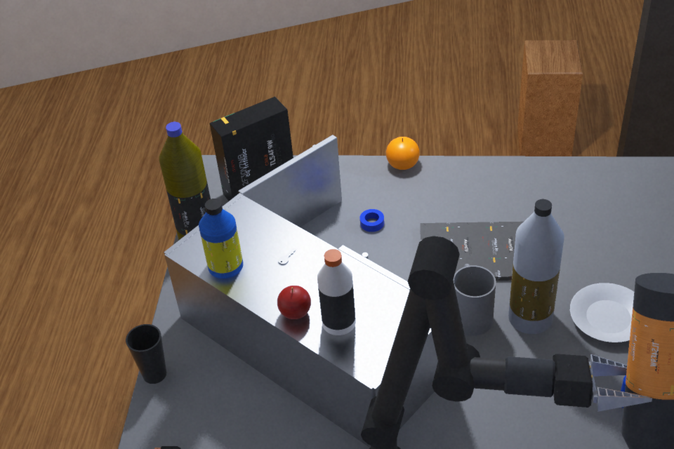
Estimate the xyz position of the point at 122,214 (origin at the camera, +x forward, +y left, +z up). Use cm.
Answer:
(352.0, 75.7, 3.6)

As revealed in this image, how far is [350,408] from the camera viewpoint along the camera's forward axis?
1.767 meters

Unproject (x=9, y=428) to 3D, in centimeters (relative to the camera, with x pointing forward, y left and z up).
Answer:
(289.7, 95.2, -59.3)

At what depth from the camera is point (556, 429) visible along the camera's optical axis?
1812 millimetres

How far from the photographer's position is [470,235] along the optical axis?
2.160 meters

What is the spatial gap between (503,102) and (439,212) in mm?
1714

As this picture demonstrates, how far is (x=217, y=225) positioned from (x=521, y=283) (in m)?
0.583

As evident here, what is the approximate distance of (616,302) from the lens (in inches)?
79.14

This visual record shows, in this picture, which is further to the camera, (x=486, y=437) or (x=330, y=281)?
(x=486, y=437)

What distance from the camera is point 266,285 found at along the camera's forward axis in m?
1.851

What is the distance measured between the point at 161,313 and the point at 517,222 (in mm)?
789

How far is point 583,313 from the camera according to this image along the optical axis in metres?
1.990

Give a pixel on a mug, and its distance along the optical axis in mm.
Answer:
(475,306), 1915 mm

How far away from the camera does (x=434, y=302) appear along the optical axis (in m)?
1.372

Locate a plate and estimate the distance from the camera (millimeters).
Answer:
(604,311), 1995 millimeters

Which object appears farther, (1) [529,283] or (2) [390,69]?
(2) [390,69]

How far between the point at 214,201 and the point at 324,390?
0.393 metres

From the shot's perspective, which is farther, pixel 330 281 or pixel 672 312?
pixel 330 281

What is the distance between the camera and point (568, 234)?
2.160m
